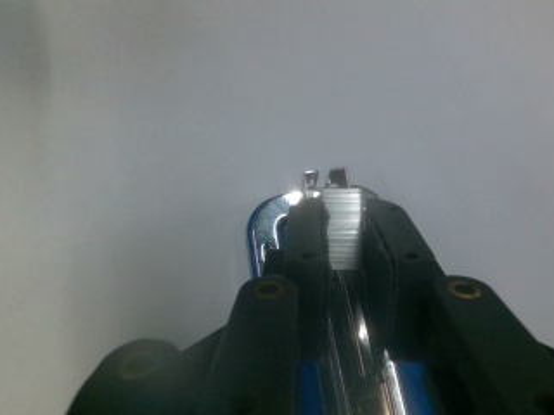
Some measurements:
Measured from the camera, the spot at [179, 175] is 16.8 centimeters away.
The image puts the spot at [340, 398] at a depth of 8.8 centimeters.
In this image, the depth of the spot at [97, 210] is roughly 16.3 centimeters.
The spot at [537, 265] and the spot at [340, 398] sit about 11.5 centimeters from each other.
